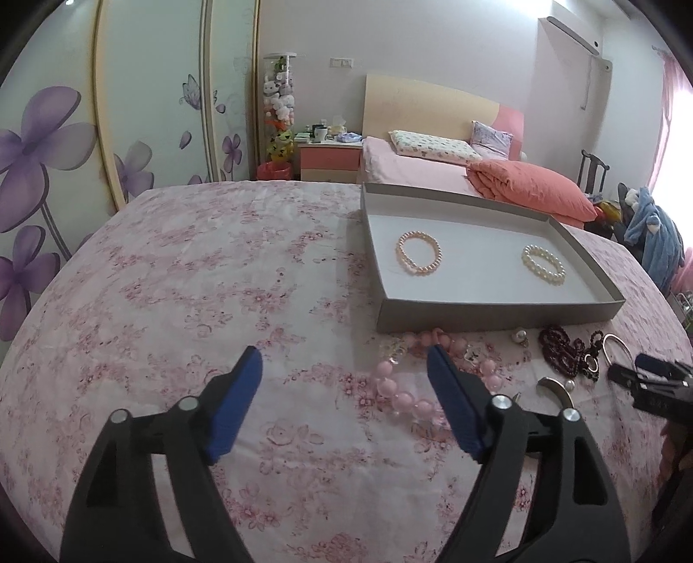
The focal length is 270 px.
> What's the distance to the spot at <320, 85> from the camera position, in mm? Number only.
1660
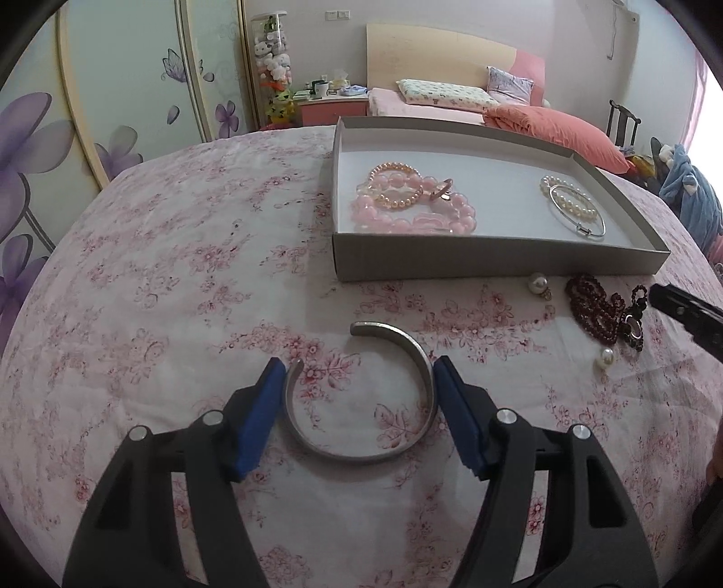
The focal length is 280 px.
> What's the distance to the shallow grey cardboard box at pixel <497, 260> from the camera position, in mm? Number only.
142
